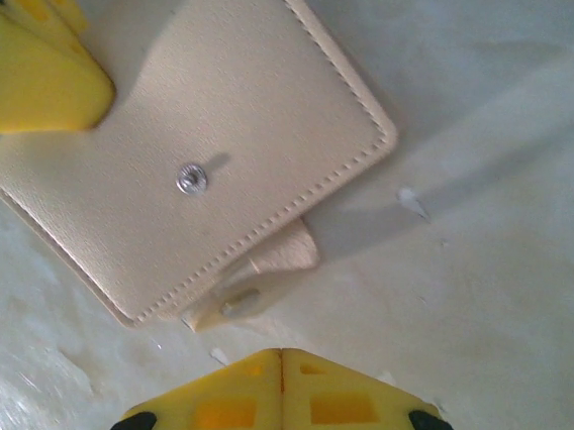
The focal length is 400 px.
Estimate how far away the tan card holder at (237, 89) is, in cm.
11.4
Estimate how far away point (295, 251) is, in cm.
12.4
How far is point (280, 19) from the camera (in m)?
0.096
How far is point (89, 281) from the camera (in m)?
0.129
